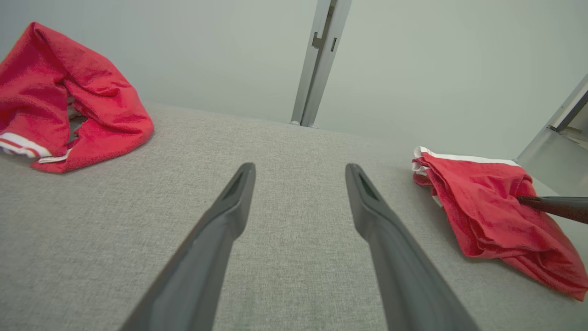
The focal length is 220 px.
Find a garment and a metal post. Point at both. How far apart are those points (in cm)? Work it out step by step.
Garment: pixel (487, 216), depth ≈ 23.4 cm
Metal post: pixel (322, 59), depth ≈ 62.2 cm
Offset across the image ≈ 36.3 cm
Depth offset = 62.2 - 23.4 = 38.8 cm
Distance = sqrt(offset across the image^2 + depth offset^2) = sqrt(36.3^2 + 38.8^2) = 53.1 cm
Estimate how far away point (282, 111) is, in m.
0.696
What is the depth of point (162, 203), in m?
0.202
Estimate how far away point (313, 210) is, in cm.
23.4
